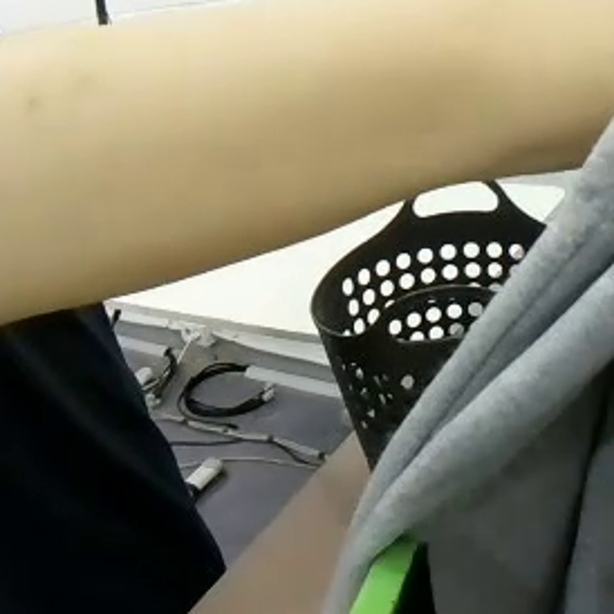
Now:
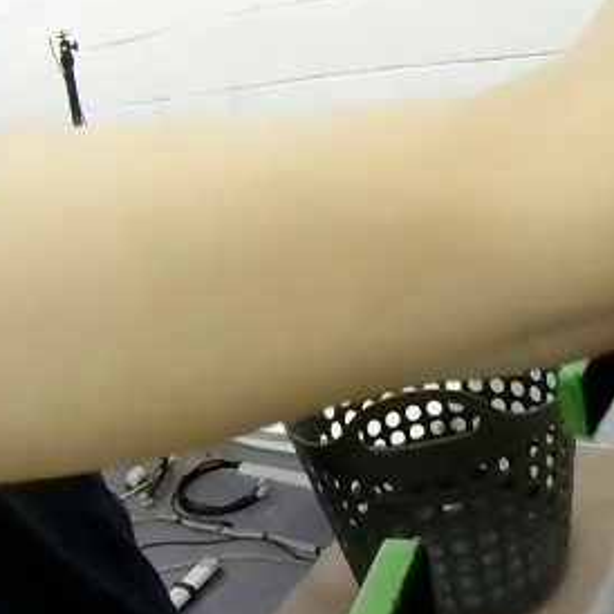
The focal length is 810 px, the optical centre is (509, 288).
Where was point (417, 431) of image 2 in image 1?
[436, 332]
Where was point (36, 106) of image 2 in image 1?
[55, 12]
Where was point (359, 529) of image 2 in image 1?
[378, 421]
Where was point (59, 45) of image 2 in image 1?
out of view
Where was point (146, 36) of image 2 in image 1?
out of view
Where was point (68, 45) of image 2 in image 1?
out of view
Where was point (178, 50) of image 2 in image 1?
out of view
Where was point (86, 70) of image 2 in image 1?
out of view
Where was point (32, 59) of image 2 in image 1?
out of view
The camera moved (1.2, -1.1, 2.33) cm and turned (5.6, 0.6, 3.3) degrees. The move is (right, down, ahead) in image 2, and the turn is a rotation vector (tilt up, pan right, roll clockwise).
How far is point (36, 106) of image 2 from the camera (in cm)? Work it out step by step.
Match in image 1: (55, 12)
Lens distortion: too large to triangulate
Estimated depth ≈ 229.2 cm
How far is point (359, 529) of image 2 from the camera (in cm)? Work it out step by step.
Match in image 1: (378, 421)
Lens distortion: too large to triangulate
Estimated depth ≈ 58.3 cm
